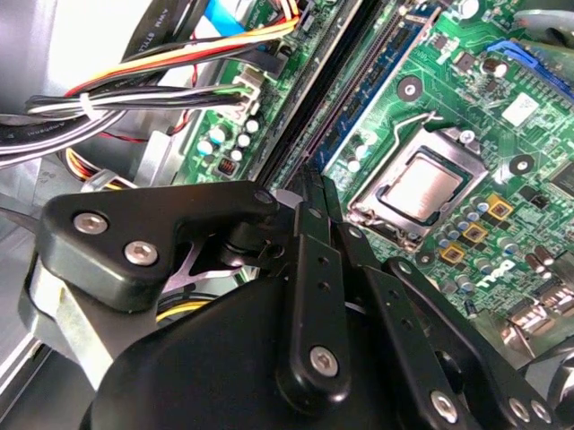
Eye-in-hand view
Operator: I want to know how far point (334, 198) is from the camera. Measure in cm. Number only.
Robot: 15.4
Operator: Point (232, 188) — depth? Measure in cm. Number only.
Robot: 11.6
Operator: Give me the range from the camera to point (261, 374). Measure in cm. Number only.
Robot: 6.5
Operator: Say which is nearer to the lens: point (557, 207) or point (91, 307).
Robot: point (91, 307)
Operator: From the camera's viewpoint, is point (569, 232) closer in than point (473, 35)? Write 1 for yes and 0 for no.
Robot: 0
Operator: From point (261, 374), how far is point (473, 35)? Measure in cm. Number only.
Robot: 16.4
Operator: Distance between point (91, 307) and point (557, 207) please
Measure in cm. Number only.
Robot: 23.0
